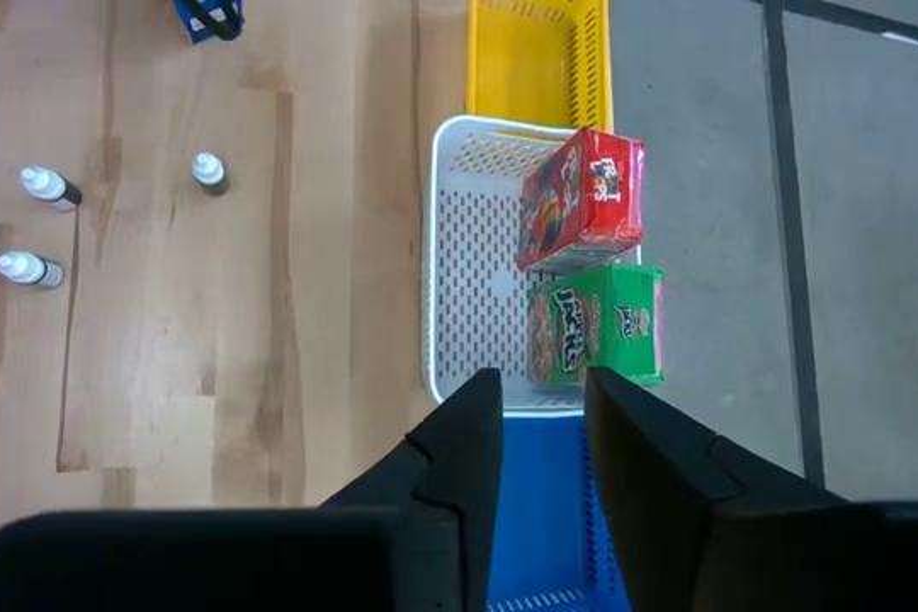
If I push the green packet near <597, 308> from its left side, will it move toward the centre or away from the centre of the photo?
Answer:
away from the centre
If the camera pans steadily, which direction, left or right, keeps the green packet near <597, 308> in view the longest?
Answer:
right
